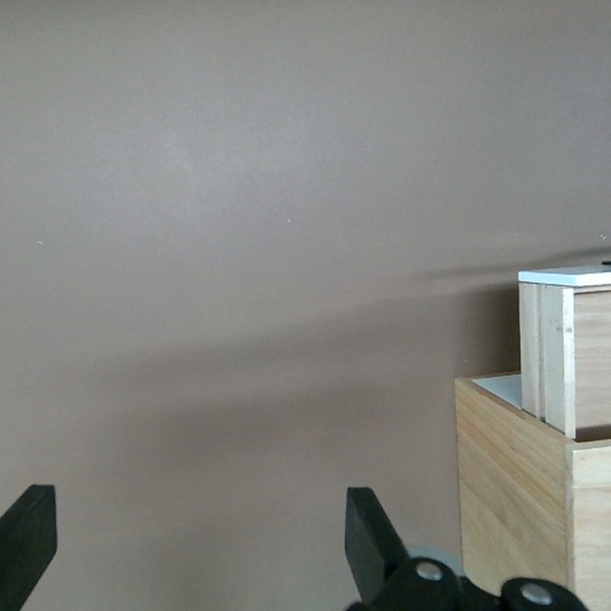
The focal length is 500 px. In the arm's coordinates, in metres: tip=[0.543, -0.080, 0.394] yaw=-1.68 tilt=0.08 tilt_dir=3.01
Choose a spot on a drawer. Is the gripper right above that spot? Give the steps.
Drawer: pixel (587, 357)
Spot straight below the gripper: (226, 306)
Offset right in the image ≈ 0.326 m
Offset up in the image ≈ -0.031 m
Image right, in the arm's axes = (cos(yaw), sin(yaw)) = (cos(-1.68), sin(-1.68)) = (-0.109, -0.994)
Image up, in the arm's axes = (-sin(yaw), cos(yaw)) = (0.994, -0.109)
Move = offset right × image right + offset up × image up = 0.326 × (-0.109, -0.994) + (-0.031) × (0.994, -0.109) = (-0.066, -0.321) m
New position = tip + move = (0.543, -0.080) + (-0.066, -0.321) = (0.477, -0.401) m
Distance to move = √((-0.066)² + (-0.321)²) = 0.328 m
Lined up (within 0.02 m)? 0.328 ≥ 0.02, so no
